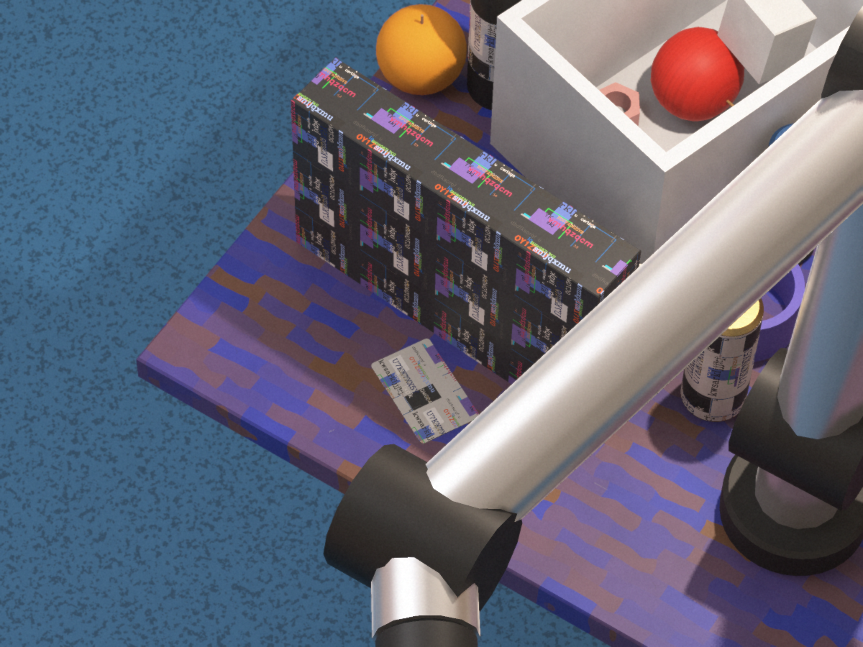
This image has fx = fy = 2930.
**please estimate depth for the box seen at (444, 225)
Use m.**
2.25m

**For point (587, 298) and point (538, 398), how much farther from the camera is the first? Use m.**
0.32m

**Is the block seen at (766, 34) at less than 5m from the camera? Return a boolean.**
True

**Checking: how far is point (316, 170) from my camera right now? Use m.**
2.32m

